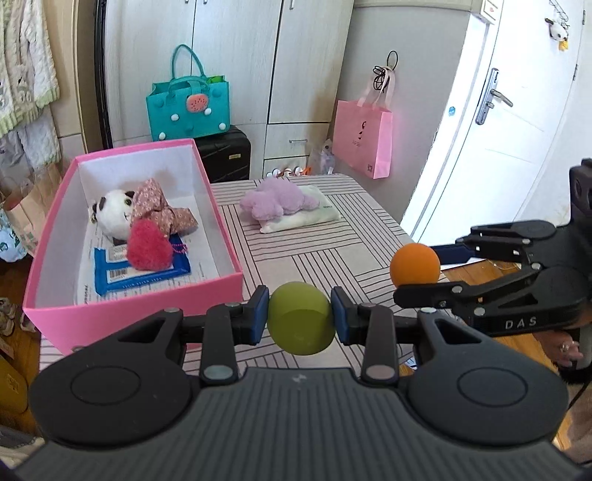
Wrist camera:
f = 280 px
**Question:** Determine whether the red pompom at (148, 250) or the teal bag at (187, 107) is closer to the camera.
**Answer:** the red pompom

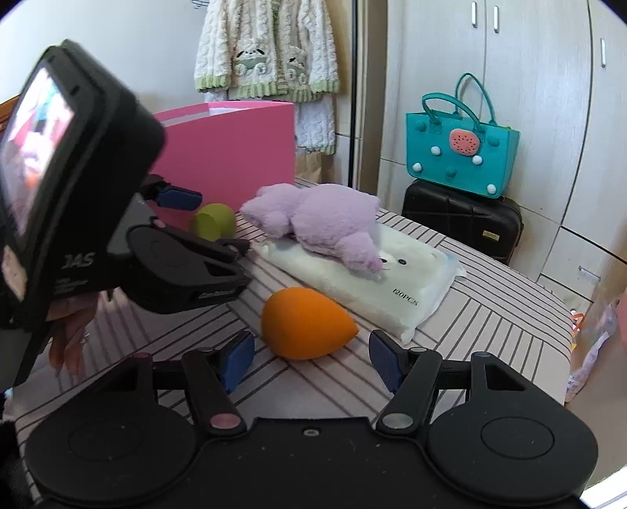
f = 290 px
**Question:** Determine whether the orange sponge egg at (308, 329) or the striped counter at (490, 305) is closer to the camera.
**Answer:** the orange sponge egg

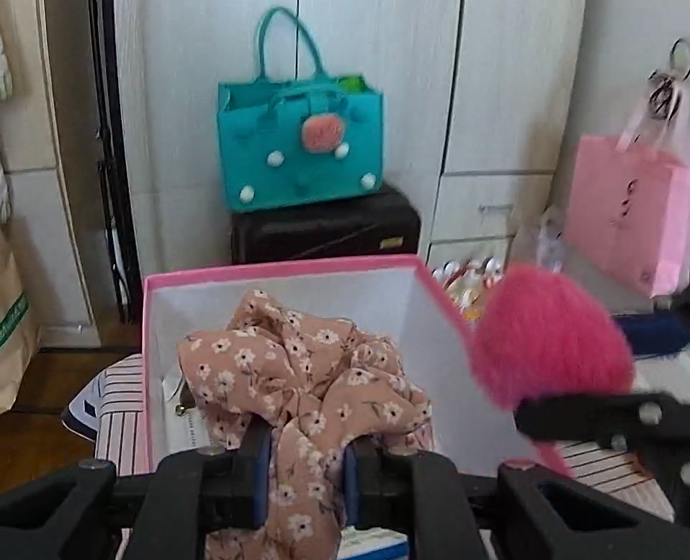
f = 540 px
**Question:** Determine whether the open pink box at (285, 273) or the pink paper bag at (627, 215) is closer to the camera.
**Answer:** the open pink box

